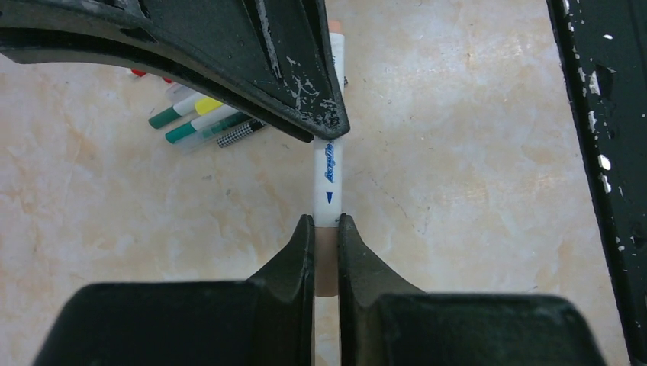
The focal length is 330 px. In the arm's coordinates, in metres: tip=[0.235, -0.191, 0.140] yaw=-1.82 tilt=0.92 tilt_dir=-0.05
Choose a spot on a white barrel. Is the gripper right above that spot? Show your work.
White barrel: pixel (328, 175)
Going straight down, the gripper lands at: (328, 225)
Gap right in the image ≈ 0.003 m
Gap up in the image ≈ 0.022 m
Image right, in the arm's axes = (cos(yaw), sin(yaw)) = (cos(-1.82), sin(-1.82)) = (-0.247, -0.969)
Image up, in the arm's axes = (-sin(yaw), cos(yaw)) = (0.969, -0.247)
Move = gap right × image right + gap up × image up = 0.003 × (-0.247, -0.969) + 0.022 × (0.969, -0.247) = (0.021, -0.008) m
New position = tip + move = (0.235, -0.191) + (0.021, -0.008) = (0.256, -0.199) m
Length of the move = √(0.021² + (-0.008)²) = 0.022 m
Lined up (within 0.02 m)? 0.022 ≥ 0.02, so no
